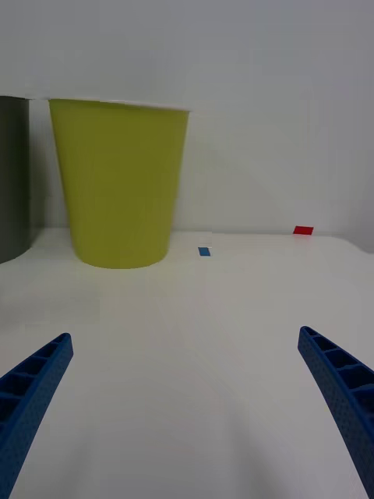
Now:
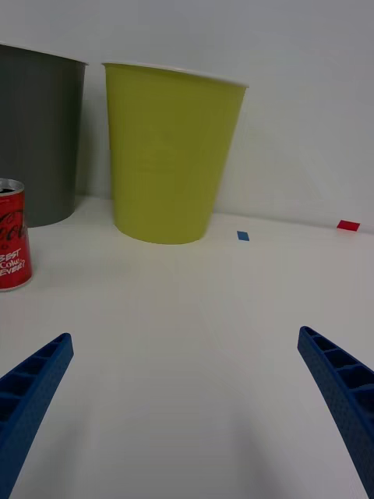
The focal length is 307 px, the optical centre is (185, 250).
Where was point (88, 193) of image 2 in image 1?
[43, 226]
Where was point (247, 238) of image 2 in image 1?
[208, 254]
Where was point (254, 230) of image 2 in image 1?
[214, 244]
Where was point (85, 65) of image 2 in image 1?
[28, 100]
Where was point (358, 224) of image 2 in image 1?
[312, 228]
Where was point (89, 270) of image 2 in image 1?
[49, 305]
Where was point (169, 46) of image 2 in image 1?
[112, 76]
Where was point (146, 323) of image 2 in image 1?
[111, 354]
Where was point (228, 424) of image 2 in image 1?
[198, 445]
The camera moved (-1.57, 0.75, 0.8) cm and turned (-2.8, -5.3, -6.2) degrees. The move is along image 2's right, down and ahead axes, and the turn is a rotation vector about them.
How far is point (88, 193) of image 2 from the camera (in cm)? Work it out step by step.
Same point in image 1: (43, 226)
Lens distortion: small
Corrected for the turn = (43, 226) rotated by (2.8, 5.3, 6.2) degrees = (79, 199)
Disparity in x = 79 - 88 = -9 px, too small to triangulate
Depth ~ 60.8 cm
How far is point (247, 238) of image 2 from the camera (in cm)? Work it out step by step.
Same point in image 1: (208, 254)
Lens distortion: small
Corrected for the turn = (208, 254) rotated by (2.8, 5.3, 6.2) degrees = (237, 243)
Disparity in x = 237 - 247 = -10 px
Pixels from centre = 237 - 185 = 52 px
Depth = (focal length * move right - pixels from centre * move ahead) / disparity = (307 * (-1.57) - 52 * 0.8) / (-10) = (-481.99 - 41.6) / (-10) = -523.59 / (-10) = 52.4 cm
